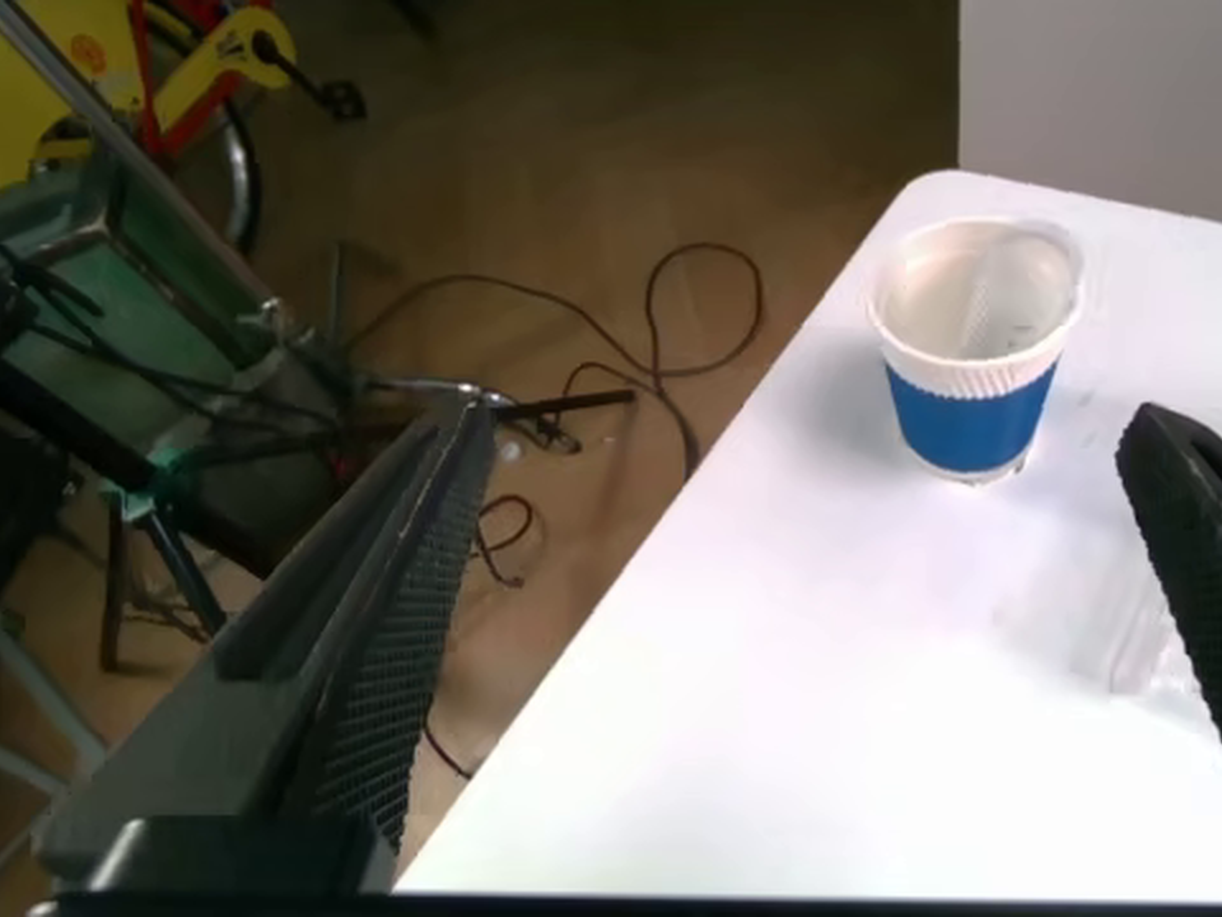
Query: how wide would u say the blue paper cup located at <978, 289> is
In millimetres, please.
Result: 71 mm.
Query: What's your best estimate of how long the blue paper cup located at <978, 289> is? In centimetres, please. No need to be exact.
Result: 10 cm.
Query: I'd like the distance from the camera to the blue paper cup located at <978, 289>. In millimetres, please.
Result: 316 mm.
